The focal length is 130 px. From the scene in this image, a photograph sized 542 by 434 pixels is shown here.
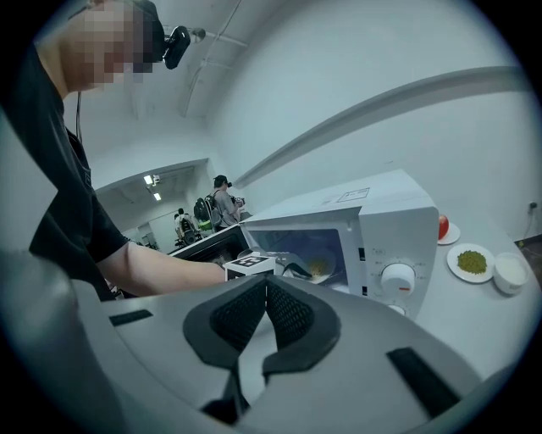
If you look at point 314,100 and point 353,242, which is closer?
point 353,242

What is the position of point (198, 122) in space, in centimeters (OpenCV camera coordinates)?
(-141.9, -185.6, 204.6)

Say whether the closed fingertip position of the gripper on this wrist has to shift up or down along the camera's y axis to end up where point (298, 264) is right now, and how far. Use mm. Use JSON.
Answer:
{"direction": "down", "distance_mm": 62}

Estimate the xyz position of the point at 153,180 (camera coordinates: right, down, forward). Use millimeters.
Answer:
(-3503, -1035, 3033)

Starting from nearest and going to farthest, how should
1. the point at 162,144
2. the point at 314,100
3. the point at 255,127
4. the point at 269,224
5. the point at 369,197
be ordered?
1. the point at 369,197
2. the point at 269,224
3. the point at 314,100
4. the point at 255,127
5. the point at 162,144

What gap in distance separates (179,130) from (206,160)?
2.516 ft

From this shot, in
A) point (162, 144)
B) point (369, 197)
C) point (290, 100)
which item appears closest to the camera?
point (369, 197)

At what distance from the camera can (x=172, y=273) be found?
20.9 centimetres

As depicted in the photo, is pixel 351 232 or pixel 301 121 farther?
pixel 301 121

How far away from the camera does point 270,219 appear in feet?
0.923

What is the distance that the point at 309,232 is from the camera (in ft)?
1.844

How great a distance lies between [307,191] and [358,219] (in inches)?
54.87

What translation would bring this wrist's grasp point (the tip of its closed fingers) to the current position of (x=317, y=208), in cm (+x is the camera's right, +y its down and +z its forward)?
(8.7, -6.5, 10.0)

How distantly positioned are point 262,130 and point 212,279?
1623 millimetres

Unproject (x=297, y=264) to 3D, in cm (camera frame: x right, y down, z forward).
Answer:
(6.4, 11.4, 28.0)

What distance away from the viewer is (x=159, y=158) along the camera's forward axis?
1.632 m

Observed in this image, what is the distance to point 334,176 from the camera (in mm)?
1189

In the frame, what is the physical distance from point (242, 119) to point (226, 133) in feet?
1.569

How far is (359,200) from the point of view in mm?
156

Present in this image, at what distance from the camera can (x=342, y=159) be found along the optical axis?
1062 mm

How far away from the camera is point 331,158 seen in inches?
44.46

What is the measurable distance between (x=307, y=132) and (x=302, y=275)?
49.49 inches

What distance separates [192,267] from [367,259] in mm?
302

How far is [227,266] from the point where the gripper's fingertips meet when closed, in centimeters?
12.4

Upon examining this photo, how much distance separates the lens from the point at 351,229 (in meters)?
0.161

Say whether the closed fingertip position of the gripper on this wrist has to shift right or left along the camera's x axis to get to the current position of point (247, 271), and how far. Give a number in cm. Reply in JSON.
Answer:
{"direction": "left", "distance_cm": 2.4}
